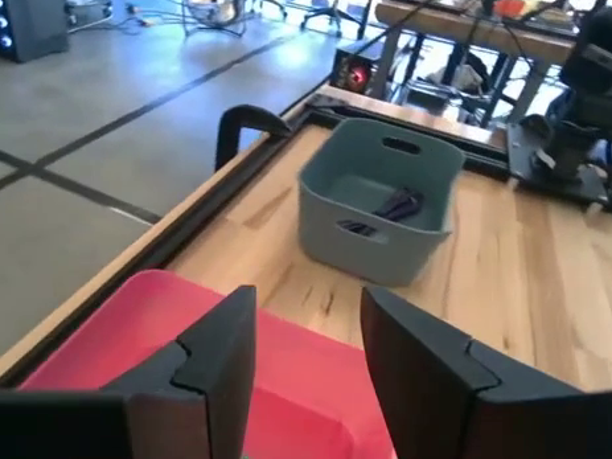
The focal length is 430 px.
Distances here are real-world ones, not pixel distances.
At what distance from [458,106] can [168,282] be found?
2926mm

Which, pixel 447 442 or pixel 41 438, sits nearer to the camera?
pixel 41 438

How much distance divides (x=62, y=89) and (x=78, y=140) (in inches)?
28.62

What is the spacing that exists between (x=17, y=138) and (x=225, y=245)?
7.105ft

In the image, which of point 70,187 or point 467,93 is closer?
point 70,187

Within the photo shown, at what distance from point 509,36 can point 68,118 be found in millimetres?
2175

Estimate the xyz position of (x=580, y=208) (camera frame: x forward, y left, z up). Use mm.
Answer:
(609, -372, 29)

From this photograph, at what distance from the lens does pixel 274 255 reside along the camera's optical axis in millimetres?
423

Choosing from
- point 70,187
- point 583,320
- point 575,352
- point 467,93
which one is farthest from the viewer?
point 467,93

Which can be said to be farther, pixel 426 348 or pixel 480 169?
pixel 480 169

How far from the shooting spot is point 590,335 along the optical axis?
0.410 metres

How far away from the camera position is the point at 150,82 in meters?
2.911

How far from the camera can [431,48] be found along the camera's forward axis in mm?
3214

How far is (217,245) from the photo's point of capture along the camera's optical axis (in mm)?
422

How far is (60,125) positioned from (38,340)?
2.334 metres

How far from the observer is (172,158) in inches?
84.40

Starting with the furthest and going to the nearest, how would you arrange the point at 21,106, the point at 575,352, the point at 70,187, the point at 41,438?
1. the point at 21,106
2. the point at 70,187
3. the point at 575,352
4. the point at 41,438

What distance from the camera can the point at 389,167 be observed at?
1.763ft

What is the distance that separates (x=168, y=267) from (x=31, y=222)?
1507 millimetres

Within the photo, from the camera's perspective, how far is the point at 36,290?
4.333 feet

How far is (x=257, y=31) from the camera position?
171.15 inches

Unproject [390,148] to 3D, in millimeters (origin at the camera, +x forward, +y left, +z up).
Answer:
(530, -101, 98)

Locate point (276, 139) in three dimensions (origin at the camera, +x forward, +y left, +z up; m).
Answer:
(0.592, 0.041, 0.124)
